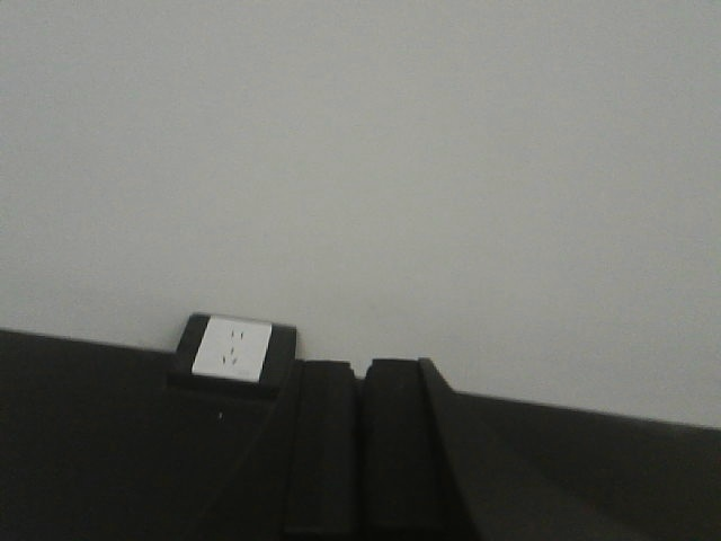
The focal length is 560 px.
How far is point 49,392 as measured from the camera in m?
0.703

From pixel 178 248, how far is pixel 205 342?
0.132 metres

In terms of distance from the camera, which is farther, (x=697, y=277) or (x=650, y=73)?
(x=697, y=277)

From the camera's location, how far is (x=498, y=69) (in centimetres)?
68.5

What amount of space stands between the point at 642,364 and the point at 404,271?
351mm

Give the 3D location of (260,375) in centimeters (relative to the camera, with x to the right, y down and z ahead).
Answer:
(-13.2, 16.1, 72.9)

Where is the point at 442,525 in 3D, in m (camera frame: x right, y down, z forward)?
(0.011, 0.039, 0.079)

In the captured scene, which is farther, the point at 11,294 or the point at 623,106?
the point at 11,294

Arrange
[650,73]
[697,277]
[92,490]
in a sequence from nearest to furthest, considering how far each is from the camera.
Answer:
[92,490], [650,73], [697,277]

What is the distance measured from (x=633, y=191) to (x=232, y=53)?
21.05 inches

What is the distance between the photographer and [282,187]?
0.731 metres

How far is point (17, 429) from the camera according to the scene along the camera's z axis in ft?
2.077

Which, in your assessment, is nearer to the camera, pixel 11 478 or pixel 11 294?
pixel 11 478

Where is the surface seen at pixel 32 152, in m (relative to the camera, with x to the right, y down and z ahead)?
(-0.432, -0.132, 0.735)

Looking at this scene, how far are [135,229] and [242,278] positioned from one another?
157 mm

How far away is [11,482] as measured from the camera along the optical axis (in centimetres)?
55.7

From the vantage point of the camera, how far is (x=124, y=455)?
614 millimetres

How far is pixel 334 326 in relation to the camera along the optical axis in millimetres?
776

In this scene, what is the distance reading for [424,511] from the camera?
8.2 cm

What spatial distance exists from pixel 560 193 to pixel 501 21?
224 mm

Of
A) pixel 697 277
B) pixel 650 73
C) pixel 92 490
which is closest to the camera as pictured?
pixel 92 490

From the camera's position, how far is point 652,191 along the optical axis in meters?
0.712

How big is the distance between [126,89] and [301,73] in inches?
8.83
